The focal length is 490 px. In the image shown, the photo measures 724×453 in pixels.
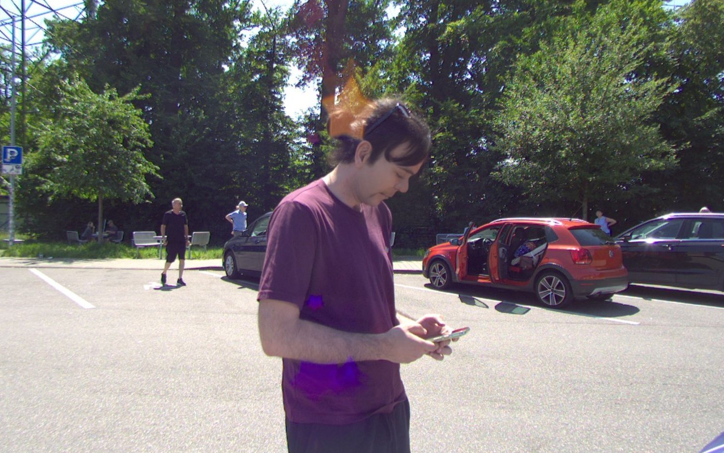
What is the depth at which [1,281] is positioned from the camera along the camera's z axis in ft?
33.4

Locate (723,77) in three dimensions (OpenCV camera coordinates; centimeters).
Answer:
(1455, -588, 2164)

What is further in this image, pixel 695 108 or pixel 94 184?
pixel 695 108

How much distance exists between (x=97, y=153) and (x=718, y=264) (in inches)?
696

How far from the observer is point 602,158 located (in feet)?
56.2

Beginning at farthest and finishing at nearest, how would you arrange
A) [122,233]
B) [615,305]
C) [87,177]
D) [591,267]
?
[122,233] → [87,177] → [615,305] → [591,267]

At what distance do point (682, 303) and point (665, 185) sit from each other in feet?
45.0

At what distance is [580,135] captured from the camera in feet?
54.9

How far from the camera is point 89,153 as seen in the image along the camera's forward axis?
56.9 feet

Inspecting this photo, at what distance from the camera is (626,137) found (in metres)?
16.5

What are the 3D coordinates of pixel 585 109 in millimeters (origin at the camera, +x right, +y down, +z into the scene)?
(7744, -3977, 18198)

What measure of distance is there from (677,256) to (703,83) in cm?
1676

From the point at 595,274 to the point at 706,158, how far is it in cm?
1604

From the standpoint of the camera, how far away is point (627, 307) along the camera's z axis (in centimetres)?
863

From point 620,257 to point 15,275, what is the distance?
503 inches

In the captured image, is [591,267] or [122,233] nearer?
[591,267]

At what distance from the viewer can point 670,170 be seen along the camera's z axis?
20790mm

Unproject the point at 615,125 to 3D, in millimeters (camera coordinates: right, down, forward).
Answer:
(8137, -3164, 16989)

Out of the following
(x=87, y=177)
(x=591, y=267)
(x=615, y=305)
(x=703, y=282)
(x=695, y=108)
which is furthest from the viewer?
(x=695, y=108)

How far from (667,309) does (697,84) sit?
1863 centimetres

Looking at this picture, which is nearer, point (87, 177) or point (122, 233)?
point (87, 177)

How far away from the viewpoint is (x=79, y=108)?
673 inches

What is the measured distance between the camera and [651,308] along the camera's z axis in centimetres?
867
